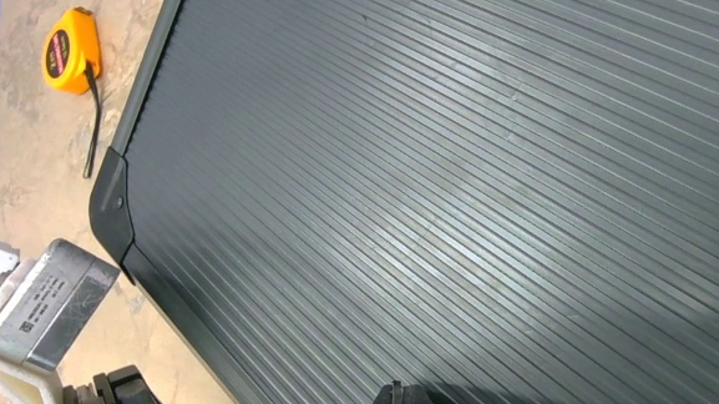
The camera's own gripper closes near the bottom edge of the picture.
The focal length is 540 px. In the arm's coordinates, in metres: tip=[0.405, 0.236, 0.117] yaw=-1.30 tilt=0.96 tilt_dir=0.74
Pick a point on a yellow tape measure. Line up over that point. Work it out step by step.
Yellow tape measure: at (70, 56)
Going straight down, the gripper lands at: (419, 386)
Gap right in the picture ≈ -0.370 m
Gap up in the picture ≈ 0.222 m
Picture right, in the arm's axes = (cos(yaw), sin(yaw)) = (cos(-1.30), sin(-1.30)) = (0.267, -0.964)
Picture up, in the arm's axes = (-sin(yaw), cos(yaw)) = (0.964, 0.267)
Move = gap right · picture right + gap up · picture up = -0.370 · (0.267, -0.964) + 0.222 · (0.964, 0.267) = (0.115, 0.416) m
Goal = tip + move = (0.405, 0.236) + (0.115, 0.416) = (0.520, 0.652) m
Distance to move = √(0.115² + 0.416²) = 0.432 m
Lined up already (within 0.02 m)? 0.432 ≥ 0.02, so no
